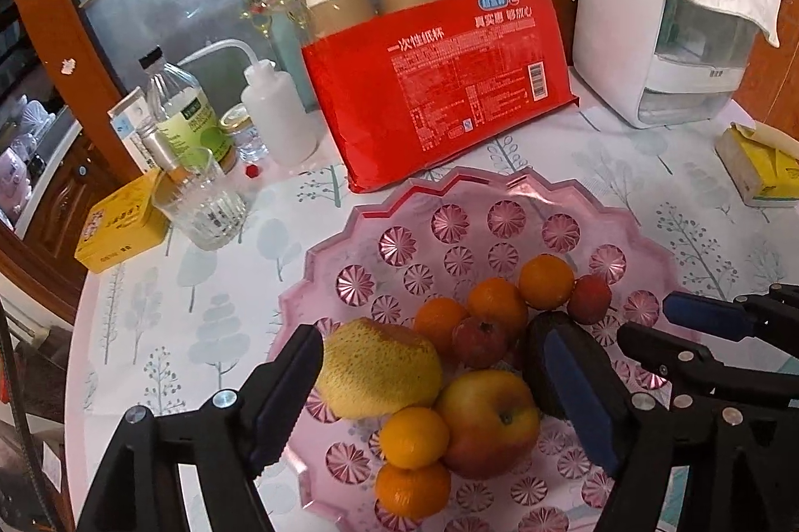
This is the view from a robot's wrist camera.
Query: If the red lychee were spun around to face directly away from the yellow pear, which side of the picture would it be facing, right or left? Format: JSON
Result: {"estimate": "right"}
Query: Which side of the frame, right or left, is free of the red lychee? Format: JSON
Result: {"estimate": "left"}
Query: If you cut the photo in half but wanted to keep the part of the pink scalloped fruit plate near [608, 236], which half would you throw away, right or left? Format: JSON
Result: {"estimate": "left"}
